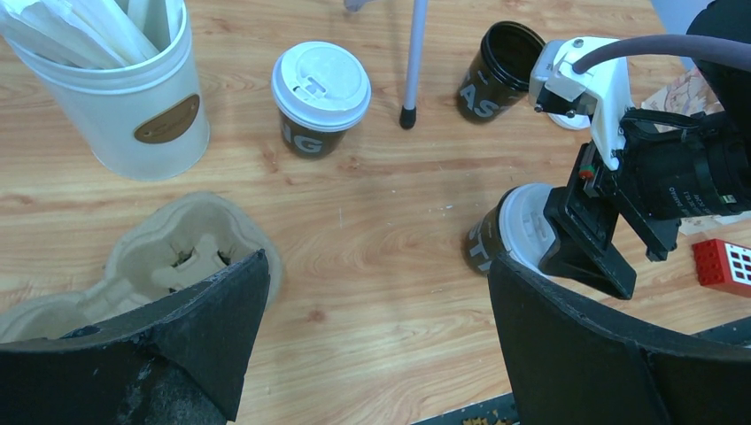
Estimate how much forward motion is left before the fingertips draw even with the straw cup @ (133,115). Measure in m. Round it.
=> ~0.15 meters
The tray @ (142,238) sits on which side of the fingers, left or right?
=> left
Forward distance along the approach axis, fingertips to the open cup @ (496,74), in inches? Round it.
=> ~12 inches
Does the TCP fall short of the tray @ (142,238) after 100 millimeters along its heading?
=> no
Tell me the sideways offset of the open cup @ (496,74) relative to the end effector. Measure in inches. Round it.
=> 5 inches to the right
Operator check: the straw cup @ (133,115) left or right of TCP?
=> left
